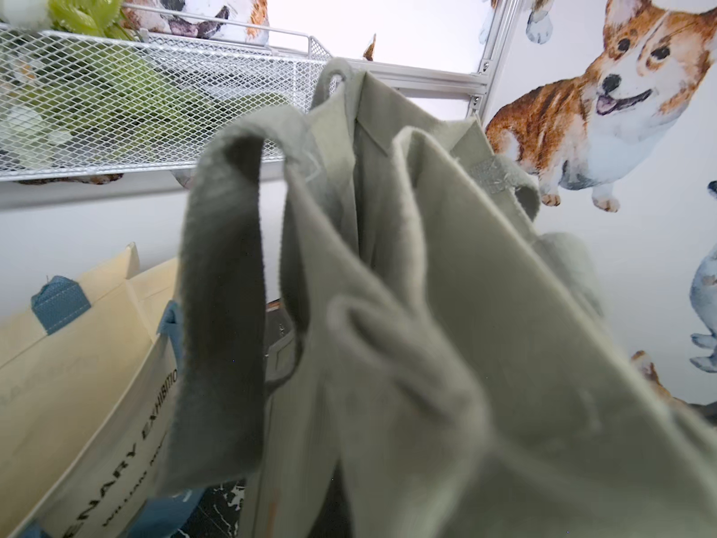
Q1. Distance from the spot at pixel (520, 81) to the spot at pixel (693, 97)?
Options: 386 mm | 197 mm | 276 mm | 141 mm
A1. 276 mm

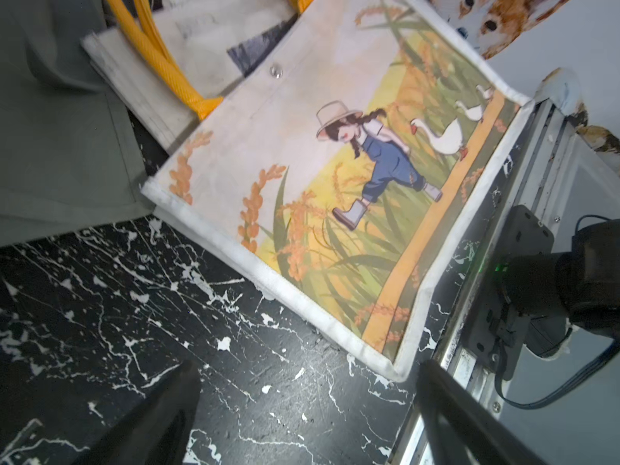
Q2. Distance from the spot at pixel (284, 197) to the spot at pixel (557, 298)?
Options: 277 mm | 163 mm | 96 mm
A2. 277 mm

